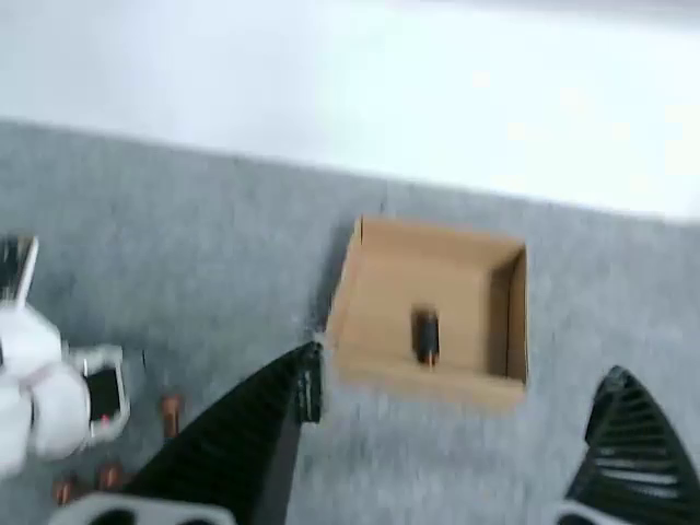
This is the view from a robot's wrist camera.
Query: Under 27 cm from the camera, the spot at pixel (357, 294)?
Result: no
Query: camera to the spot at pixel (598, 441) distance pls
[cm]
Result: 8.8 cm
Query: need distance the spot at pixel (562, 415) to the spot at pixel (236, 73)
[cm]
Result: 43.7 cm
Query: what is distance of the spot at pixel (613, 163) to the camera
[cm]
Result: 49.1 cm
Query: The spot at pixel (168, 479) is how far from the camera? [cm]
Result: 8.1 cm
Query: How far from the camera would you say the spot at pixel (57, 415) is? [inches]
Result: 10.2 in
